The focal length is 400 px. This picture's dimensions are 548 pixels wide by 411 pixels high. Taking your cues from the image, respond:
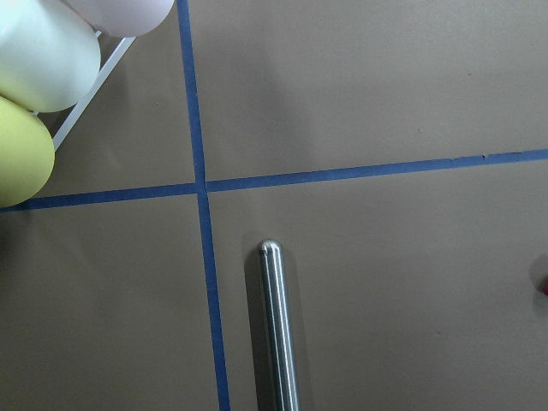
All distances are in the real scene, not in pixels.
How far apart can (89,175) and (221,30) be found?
17.6 cm

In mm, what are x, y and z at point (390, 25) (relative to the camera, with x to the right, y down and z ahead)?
(108, -169, 367)

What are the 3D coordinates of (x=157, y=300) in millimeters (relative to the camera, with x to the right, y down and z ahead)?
(-106, 84, 361)

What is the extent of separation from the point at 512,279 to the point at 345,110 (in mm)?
225

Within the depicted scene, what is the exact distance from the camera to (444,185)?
373 mm

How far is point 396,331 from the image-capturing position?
0.373 meters

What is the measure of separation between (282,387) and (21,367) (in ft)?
0.769

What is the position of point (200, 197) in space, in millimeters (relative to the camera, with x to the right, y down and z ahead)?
(-67, -10, 362)

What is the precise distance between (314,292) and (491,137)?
221 mm

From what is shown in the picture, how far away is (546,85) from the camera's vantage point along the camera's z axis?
0.376 metres

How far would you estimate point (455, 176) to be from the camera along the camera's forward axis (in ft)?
1.225

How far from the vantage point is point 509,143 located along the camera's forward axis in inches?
14.77

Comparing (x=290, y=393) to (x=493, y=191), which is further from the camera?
(x=493, y=191)

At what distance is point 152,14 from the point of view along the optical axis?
0.894ft

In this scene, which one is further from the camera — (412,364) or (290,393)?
(412,364)

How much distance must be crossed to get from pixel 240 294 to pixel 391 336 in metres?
0.147

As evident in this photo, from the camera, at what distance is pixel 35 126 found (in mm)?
263

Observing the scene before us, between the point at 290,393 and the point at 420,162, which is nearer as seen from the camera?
the point at 290,393

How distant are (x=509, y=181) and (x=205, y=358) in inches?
12.91

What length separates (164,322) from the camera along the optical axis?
361mm

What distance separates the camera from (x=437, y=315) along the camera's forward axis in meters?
0.375
